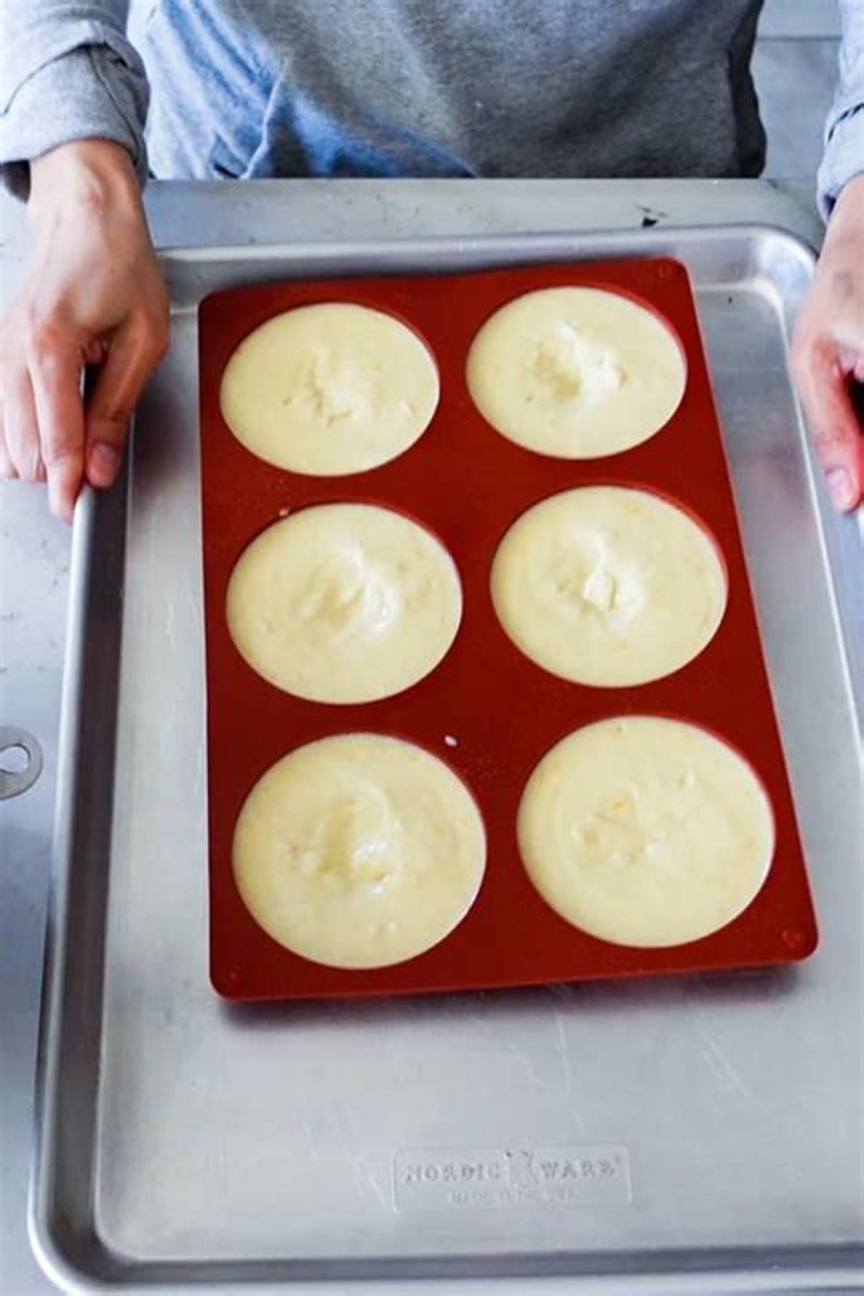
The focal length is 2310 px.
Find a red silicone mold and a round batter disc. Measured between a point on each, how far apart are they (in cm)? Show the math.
Red silicone mold: at (483, 653), depth ≈ 97.6 cm
Round batter disc: at (646, 832), depth ≈ 94.1 cm
Offset across the image ≈ 9.8 cm
Depth offset = 97.6 - 94.1 = 3.5 cm
Distance = √(offset across the image² + depth offset²) = √(9.8² + 3.5²) = 10.4 cm
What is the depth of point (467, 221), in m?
1.14
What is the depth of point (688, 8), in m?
1.14
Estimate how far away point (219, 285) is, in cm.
111.4
